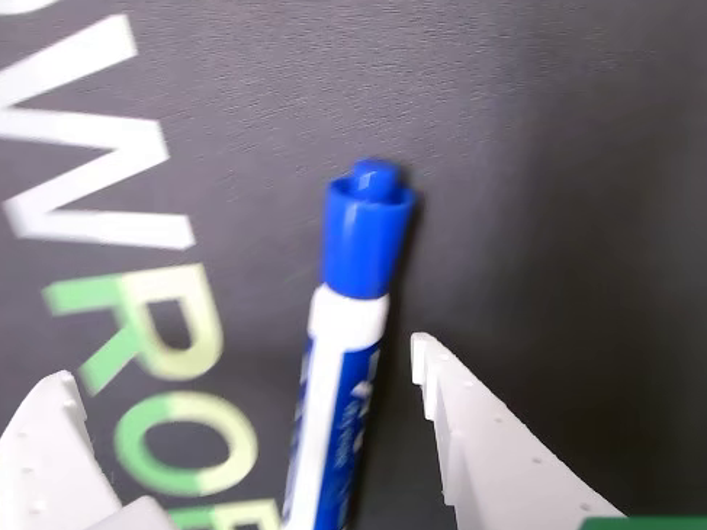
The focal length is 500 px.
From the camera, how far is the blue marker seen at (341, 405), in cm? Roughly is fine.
Approximately 12 cm.
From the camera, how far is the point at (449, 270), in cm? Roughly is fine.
Approximately 12 cm.
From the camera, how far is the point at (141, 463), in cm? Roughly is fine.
Approximately 15 cm.
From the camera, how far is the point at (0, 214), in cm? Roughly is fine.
Approximately 12 cm.
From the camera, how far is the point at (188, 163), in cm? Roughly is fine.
Approximately 11 cm.
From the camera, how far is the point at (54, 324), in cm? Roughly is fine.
Approximately 13 cm.
